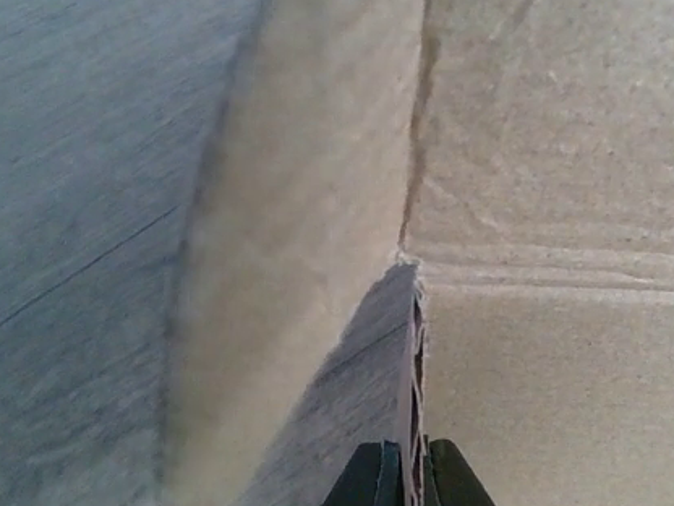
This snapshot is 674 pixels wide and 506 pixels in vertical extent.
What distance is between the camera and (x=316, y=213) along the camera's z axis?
234 mm

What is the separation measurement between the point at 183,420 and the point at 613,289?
0.503 feet

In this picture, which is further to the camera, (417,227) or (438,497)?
(417,227)

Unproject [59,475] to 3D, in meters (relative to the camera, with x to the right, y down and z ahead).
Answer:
(-0.082, 0.066, 0.196)

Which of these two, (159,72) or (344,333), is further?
(159,72)

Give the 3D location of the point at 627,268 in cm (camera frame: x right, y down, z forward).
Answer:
(10.7, 0.6, 22.3)

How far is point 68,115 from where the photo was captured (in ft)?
0.78

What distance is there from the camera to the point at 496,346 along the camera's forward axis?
8.47 inches

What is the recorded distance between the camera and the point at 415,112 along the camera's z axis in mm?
237

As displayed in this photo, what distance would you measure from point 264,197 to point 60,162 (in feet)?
0.23

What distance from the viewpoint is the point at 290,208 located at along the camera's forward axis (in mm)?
234

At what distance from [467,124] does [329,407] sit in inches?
4.46

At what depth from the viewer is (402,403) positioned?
0.684ft

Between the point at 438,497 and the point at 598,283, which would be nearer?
the point at 438,497

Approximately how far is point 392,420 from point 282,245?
72 mm

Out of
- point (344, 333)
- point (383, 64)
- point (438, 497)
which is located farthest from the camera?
point (383, 64)

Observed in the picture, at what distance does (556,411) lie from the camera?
0.21 metres

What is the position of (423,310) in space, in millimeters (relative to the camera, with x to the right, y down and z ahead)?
(31, 20, 221)

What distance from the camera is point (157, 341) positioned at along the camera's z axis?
211 millimetres

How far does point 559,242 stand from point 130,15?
18.7 cm

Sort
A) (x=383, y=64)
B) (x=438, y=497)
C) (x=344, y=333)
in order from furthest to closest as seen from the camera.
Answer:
(x=383, y=64) → (x=344, y=333) → (x=438, y=497)

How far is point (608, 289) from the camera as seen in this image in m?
0.22

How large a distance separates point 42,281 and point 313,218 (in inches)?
3.59
